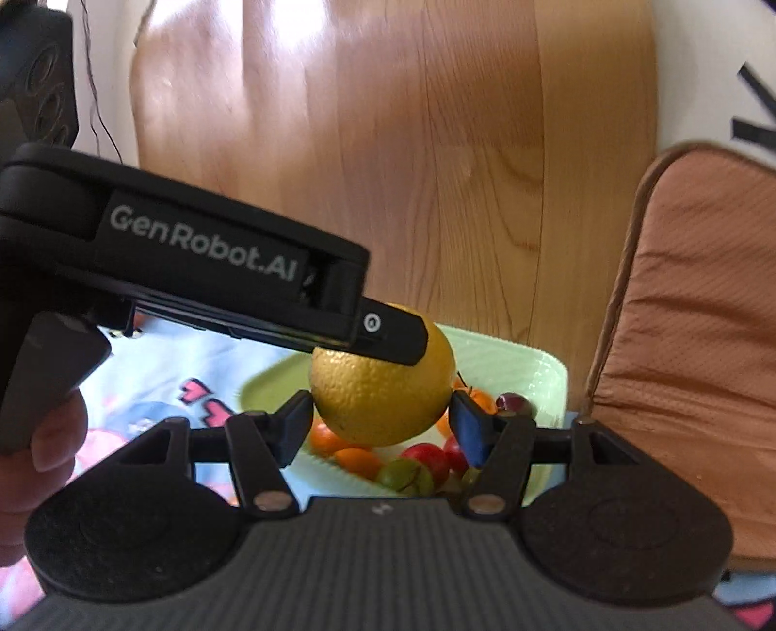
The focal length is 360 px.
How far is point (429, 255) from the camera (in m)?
0.32
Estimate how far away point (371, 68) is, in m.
0.26
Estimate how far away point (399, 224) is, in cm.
31.9
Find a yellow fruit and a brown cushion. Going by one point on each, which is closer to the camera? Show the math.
Yellow fruit: pixel (370, 402), depth ≈ 11.9 cm
Brown cushion: pixel (683, 377), depth ≈ 20.8 cm
Depths: 11.9 < 20.8
Closer: yellow fruit
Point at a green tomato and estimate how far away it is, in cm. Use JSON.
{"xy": [411, 478], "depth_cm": 13.6}
